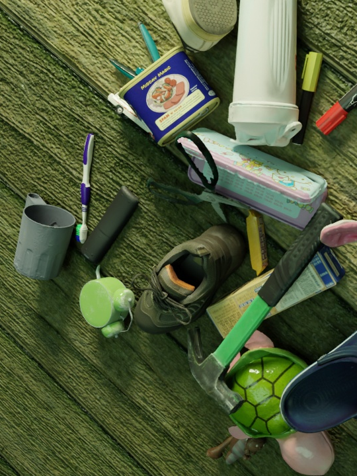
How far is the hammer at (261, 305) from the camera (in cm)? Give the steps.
Edges: (327, 204), (220, 406)
Actual size across the line of sight ≈ 31.5 cm
Apparent size = √((327 − 220)² + (406 − 204)²) = 229 px
Focal length ≈ 610 px
Depth = focal length × actual size / apparent size = 610 × 31.5 / 229 = 83.9 cm
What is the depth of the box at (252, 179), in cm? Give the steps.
Edges: (178, 141), (321, 202)
Actual size across the line of sight ≈ 21.6 cm
Apparent size = √((321 − 178)² + (202 − 141)²) = 155 px
Depth = focal length × actual size / apparent size = 610 × 21.6 / 155 = 85.0 cm
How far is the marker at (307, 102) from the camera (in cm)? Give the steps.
Edges: (315, 52), (296, 144)
Actual size across the line of sight ≈ 12.9 cm
Apparent size = √((315 − 296)² + (144 − 52)²) = 94 px
Depth = focal length × actual size / apparent size = 610 × 12.9 / 94 = 83.7 cm
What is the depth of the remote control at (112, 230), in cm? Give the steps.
Edges: (133, 192), (86, 259)
Actual size across the line of sight ≈ 13.4 cm
Apparent size = √((133 − 86)² + (259 − 192)²) = 82 px
Depth = focal length × actual size / apparent size = 610 × 13.4 / 82 = 99.7 cm
